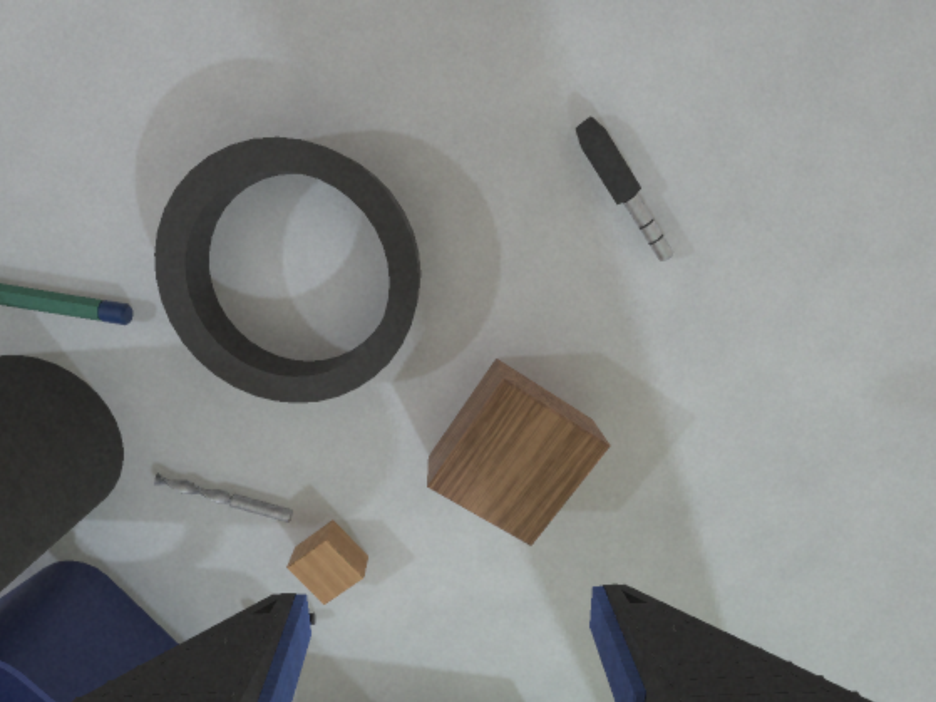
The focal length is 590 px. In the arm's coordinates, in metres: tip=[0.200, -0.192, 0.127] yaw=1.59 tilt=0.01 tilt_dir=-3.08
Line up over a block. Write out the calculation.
Block: pixel (514, 453)
Going straight down, the gripper lands at: (445, 400)
Offset right in the picture ≈ 0.027 m
Offset up in the picture ≈ -0.012 m
Picture right, in the arm's axes = (cos(yaw), sin(yaw)) = (cos(1.59), sin(1.59)) = (-0.019, 1.000)
Picture up, in the arm's axes = (-sin(yaw), cos(yaw)) = (-1.000, -0.019)
Move = offset right · picture right + offset up · picture up = 0.027 · (-0.019, 1.000) + (-0.012) · (-1.000, -0.019) = (0.011, 0.027) m
New position = tip + move = (0.200, -0.192) + (0.011, 0.027) = (0.211, -0.165) m
Distance to move = √(0.011² + 0.027²) = 0.029 m
Lined up before the move (within 0.02 m)? 0.029 ≥ 0.02, so no
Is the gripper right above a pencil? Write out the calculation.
Pencil: pixel (24, 297)
Going straight down, the gripper lands at: (445, 400)
Offset right in the picture ≈ -0.168 m
Offset up in the picture ≈ 0.051 m
Picture right, in the arm's axes = (cos(yaw), sin(yaw)) = (cos(1.59), sin(1.59)) = (-0.019, 1.000)
Picture up, in the arm's axes = (-sin(yaw), cos(yaw)) = (-1.000, -0.019)
Move = offset right · picture right + offset up · picture up = -0.168 · (-0.019, 1.000) + 0.051 · (-1.000, -0.019) = (-0.048, -0.169) m
New position = tip + move = (0.200, -0.192) + (-0.048, -0.169) = (0.152, -0.361) m
Distance to move = √((-0.048)² + (-0.169)²) = 0.176 m
Lined up (within 0.02 m)? 0.176 ≥ 0.02, so no
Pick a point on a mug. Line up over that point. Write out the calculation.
Mug: pixel (2, 478)
Going straight down, the gripper lands at: (445, 400)
Offset right in the picture ≈ -0.149 m
Offset up in the picture ≈ 0.000 m
Picture right, in the arm's axes = (cos(yaw), sin(yaw)) = (cos(1.59), sin(1.59)) = (-0.019, 1.000)
Picture up, in the arm's axes = (-sin(yaw), cos(yaw)) = (-1.000, -0.019)
Move = offset right · picture right + offset up · picture up = -0.149 · (-0.019, 1.000) + 0.000 · (-1.000, -0.019) = (0.003, -0.149) m
New position = tip + move = (0.200, -0.192) + (0.003, -0.149) = (0.203, -0.341) m
Distance to move = √(0.003² + (-0.149)²) = 0.149 m
Lined up before the move (within 0.02 m)? 0.149 ≥ 0.02, so no
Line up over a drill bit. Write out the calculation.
Drill bit: pixel (228, 500)
Going straight down, the gripper lands at: (445, 400)
Offset right in the picture ≈ -0.102 m
Offset up in the picture ≈ -0.044 m
Picture right, in the arm's axes = (cos(yaw), sin(yaw)) = (cos(1.59), sin(1.59)) = (-0.019, 1.000)
Picture up, in the arm's axes = (-sin(yaw), cos(yaw)) = (-1.000, -0.019)
Move = offset right · picture right + offset up · picture up = -0.102 · (-0.019, 1.000) + (-0.044) · (-1.000, -0.019) = (0.046, -0.101) m
New position = tip + move = (0.200, -0.192) + (0.046, -0.101) = (0.246, -0.293) m
Distance to move = √(0.046² + (-0.101)²) = 0.111 m
Lined up before the move (within 0.02 m)? 0.111 ≥ 0.02, so no
